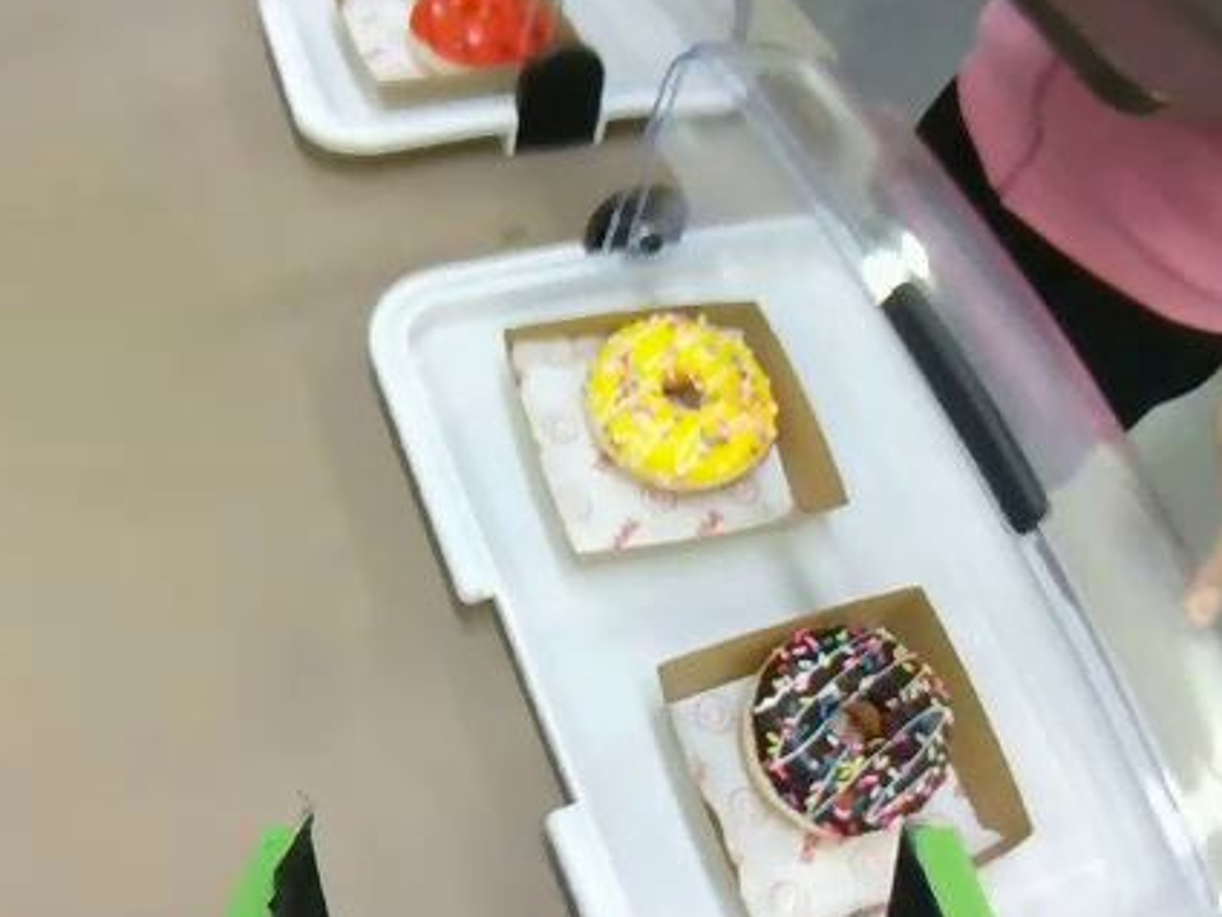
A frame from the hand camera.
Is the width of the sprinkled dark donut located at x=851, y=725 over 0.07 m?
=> yes
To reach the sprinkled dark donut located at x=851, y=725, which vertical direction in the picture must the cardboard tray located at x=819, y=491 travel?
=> down
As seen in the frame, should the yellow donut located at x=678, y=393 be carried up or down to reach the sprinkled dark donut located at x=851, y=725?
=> down
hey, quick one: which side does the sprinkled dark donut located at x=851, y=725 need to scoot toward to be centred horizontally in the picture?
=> left
